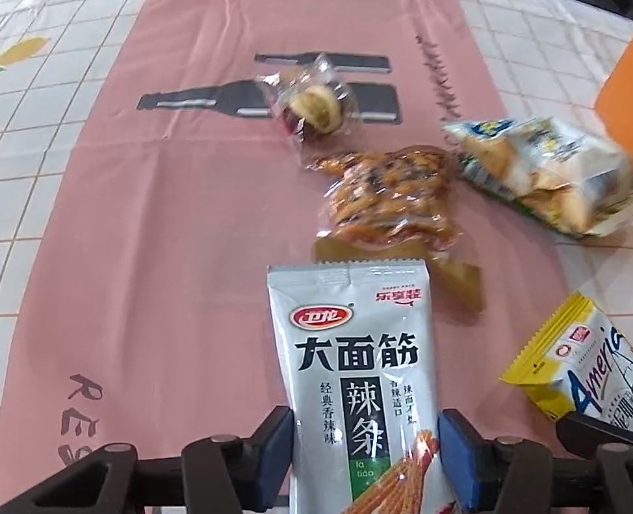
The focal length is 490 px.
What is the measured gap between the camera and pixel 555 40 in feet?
1.358

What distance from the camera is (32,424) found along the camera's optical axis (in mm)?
185

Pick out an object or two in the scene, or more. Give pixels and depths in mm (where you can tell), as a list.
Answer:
- clear-wrapped pastry (311, 104)
- grey-white spicy-strip packet (357, 390): 146 mm
- white-and-green bag (552, 169): 224 mm
- pink mat (162, 233): 249 mm
- brown snack bag (388, 189): 245 mm

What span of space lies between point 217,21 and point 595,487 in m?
0.410

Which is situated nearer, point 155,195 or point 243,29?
point 155,195

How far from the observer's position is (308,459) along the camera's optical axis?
0.135 metres

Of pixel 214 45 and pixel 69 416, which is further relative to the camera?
pixel 214 45

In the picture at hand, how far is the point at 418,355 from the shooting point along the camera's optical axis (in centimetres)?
15.1

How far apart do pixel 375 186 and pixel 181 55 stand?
0.205m

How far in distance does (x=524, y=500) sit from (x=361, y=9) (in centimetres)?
42.4

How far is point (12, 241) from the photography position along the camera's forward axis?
0.241 m

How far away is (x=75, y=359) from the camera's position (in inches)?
8.13

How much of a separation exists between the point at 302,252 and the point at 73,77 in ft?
0.809

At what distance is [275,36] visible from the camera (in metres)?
0.361

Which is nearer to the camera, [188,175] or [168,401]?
[168,401]

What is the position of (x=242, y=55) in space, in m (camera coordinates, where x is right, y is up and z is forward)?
(-0.059, 0.153, 0.343)

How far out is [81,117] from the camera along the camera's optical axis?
29.9cm

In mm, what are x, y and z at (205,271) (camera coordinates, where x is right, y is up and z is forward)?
(-56, -6, 237)
